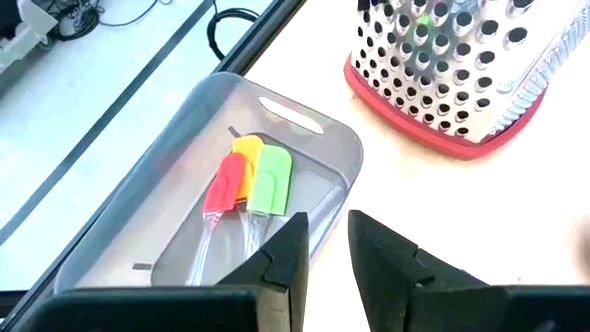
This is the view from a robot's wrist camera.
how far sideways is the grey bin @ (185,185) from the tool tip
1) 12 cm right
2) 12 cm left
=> 2
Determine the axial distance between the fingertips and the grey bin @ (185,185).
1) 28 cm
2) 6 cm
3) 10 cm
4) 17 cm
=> 4
